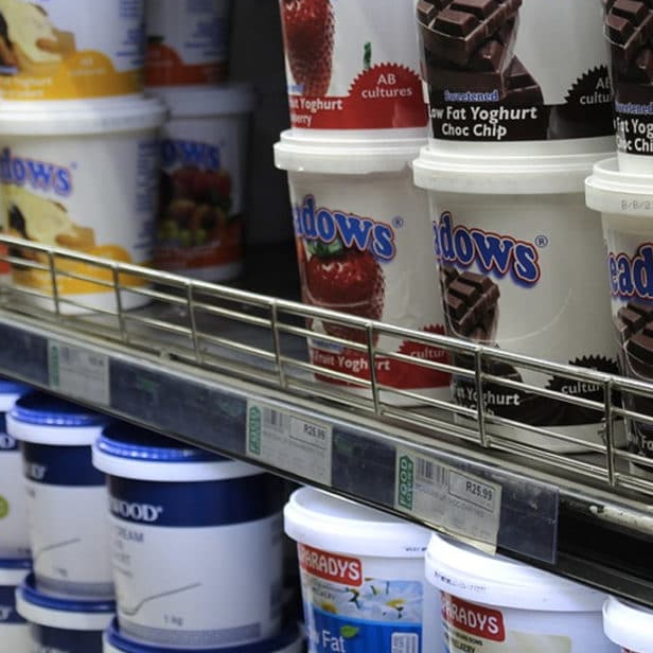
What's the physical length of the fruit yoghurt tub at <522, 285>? 152 millimeters
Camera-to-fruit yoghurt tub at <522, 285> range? 1206 millimeters
